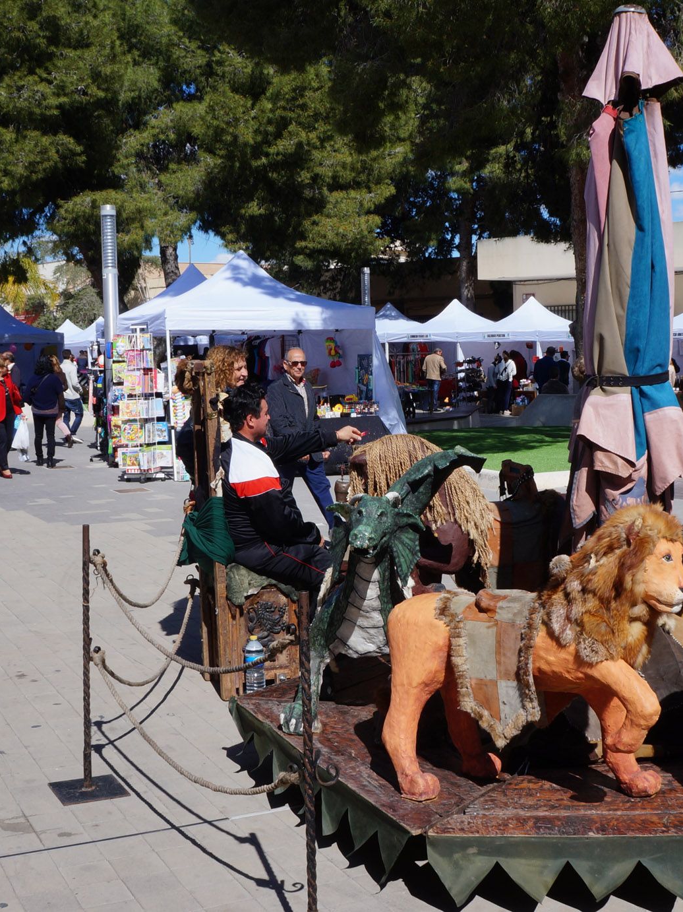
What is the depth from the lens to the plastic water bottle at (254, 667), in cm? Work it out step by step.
Edge pixels: (254, 634), (255, 692)
Physical span across the line of sight ≈ 31.0 cm
Span in the image = sqrt((255 - 254)^2 + (692 - 634)^2) = 58 px
Focal length ≈ 1100 px
Distance from the camera = focal length * physical span / span in the image = 1100 * 31.0 / 58 = 587.9 cm
